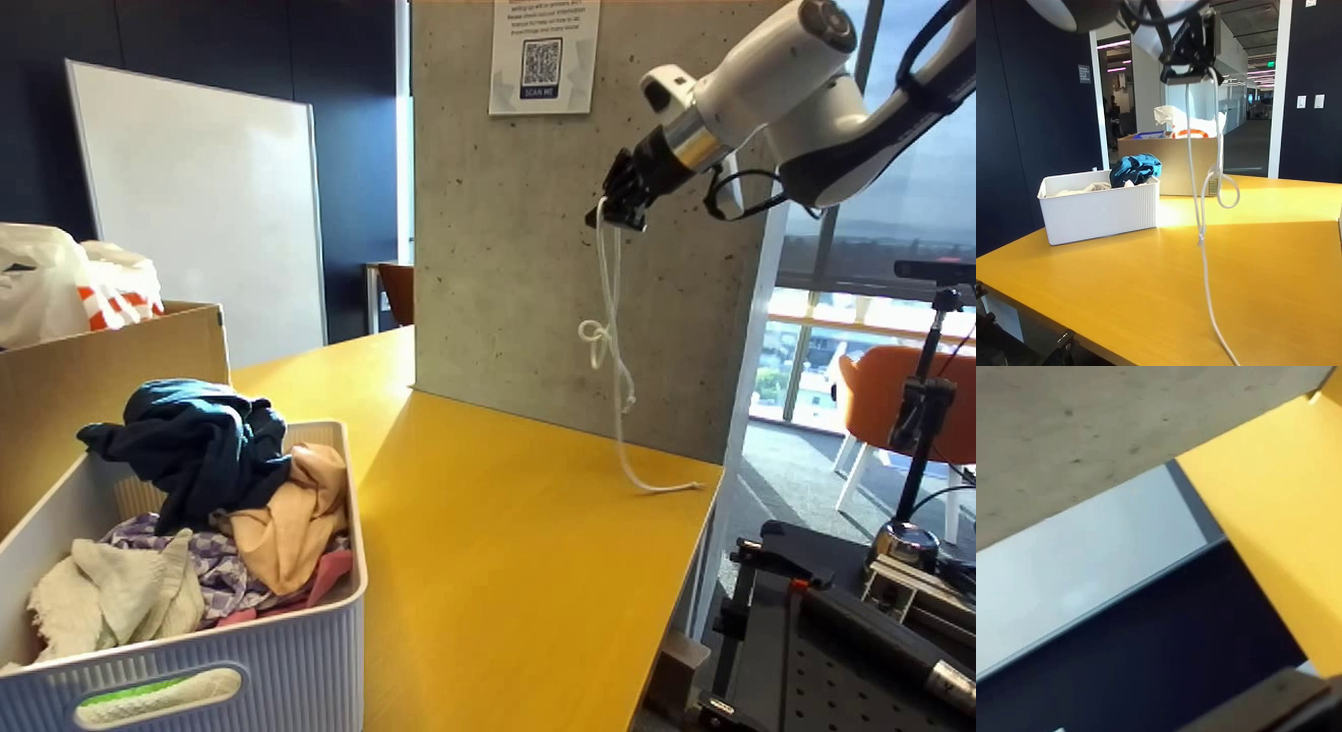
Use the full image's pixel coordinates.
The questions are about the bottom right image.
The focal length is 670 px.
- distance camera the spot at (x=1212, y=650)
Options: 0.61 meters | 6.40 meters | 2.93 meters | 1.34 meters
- 2.93 meters
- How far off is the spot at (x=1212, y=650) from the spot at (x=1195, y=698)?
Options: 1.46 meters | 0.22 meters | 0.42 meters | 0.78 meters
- 0.22 meters
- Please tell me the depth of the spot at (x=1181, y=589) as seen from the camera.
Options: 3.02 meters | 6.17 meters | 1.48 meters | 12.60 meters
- 3.02 meters
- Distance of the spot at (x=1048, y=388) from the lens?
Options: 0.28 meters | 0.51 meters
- 0.51 meters
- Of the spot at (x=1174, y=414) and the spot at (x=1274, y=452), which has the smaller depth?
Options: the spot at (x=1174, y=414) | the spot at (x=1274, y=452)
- the spot at (x=1174, y=414)
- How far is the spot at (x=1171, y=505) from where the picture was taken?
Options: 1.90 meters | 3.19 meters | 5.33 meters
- 3.19 meters
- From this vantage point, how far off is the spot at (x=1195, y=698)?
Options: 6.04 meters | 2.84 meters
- 2.84 meters
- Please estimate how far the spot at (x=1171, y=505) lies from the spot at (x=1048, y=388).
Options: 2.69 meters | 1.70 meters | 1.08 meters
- 2.69 meters
